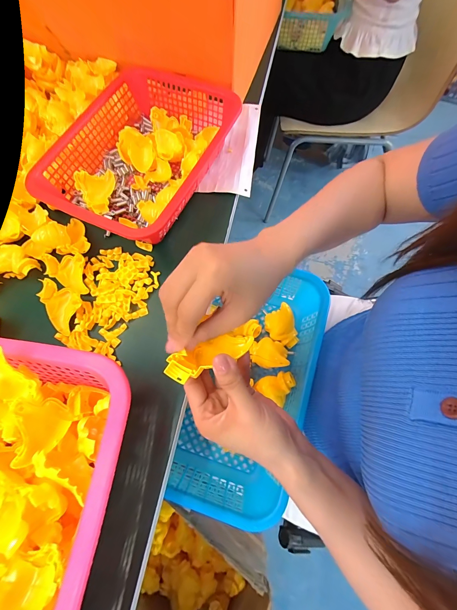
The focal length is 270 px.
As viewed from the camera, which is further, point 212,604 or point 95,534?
point 212,604

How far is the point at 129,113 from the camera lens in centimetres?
46.5

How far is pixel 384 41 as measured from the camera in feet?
2.330

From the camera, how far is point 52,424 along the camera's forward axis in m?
0.258

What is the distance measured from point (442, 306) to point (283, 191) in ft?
4.310

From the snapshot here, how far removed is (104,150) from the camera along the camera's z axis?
446 mm

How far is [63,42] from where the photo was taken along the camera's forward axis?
0.460 m

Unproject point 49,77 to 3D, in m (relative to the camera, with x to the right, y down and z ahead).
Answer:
(-0.335, -0.425, 0.503)

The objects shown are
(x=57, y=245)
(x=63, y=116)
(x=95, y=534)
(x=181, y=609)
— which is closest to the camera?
(x=95, y=534)

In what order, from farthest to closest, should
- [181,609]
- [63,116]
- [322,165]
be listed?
[322,165] > [181,609] > [63,116]

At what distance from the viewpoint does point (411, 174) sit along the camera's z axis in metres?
0.290

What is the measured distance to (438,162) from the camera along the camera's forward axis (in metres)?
0.248

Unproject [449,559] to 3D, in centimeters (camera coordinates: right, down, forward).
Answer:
(12.2, 14.0, 14.8)

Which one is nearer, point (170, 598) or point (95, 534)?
point (95, 534)

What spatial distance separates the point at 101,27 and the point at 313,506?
0.689 metres

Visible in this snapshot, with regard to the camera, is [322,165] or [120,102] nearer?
[120,102]

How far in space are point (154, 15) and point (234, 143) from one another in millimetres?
194

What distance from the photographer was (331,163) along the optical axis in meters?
1.394

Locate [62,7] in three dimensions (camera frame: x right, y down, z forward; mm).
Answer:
(-246, -440, 399)

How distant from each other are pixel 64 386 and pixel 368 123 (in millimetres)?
1090

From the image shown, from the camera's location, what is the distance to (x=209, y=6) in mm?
355

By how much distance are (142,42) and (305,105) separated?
22.47 inches

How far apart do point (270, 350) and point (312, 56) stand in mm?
839
